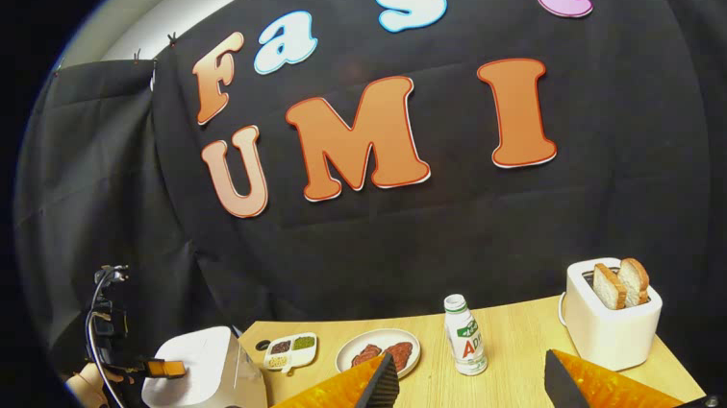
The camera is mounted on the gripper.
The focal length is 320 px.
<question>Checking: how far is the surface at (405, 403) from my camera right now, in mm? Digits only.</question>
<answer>447</answer>
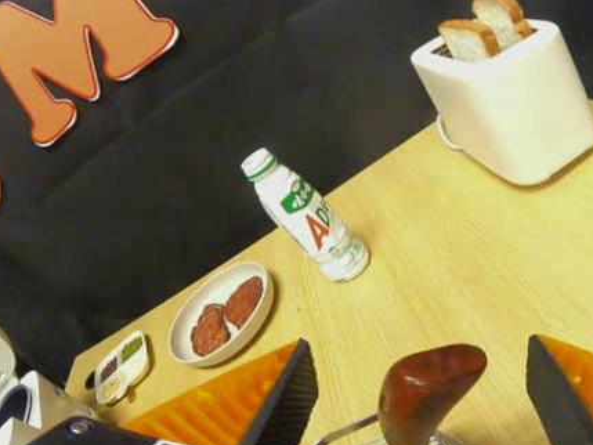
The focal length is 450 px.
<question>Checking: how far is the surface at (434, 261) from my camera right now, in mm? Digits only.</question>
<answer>438</answer>
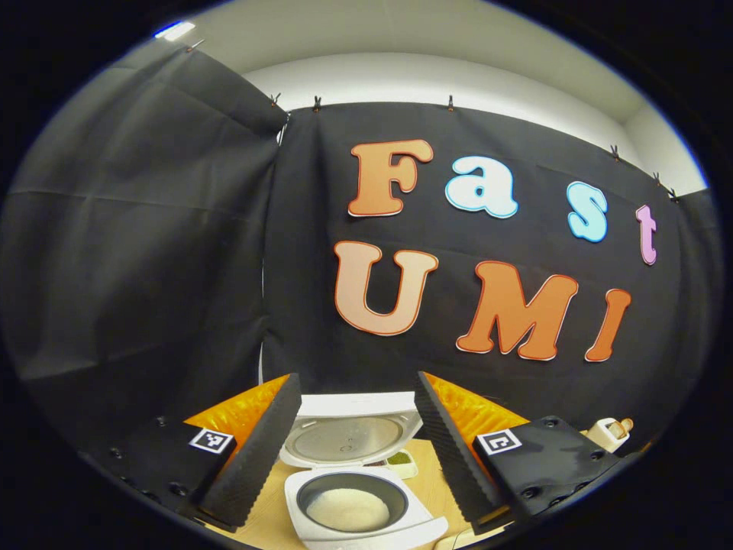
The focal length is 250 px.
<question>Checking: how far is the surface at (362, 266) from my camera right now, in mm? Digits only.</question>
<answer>722</answer>
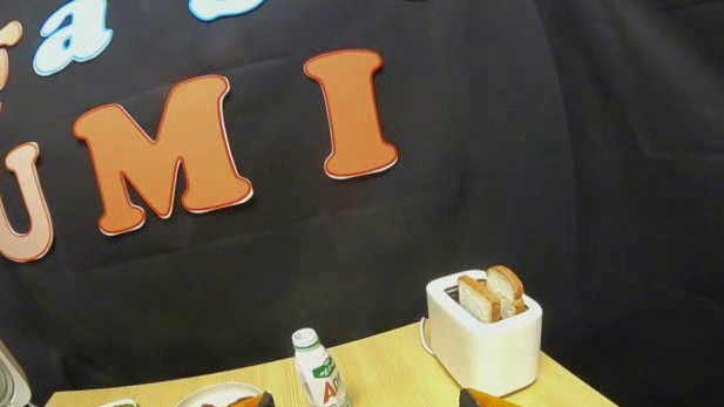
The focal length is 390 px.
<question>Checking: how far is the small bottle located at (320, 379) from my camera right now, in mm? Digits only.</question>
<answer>471</answer>
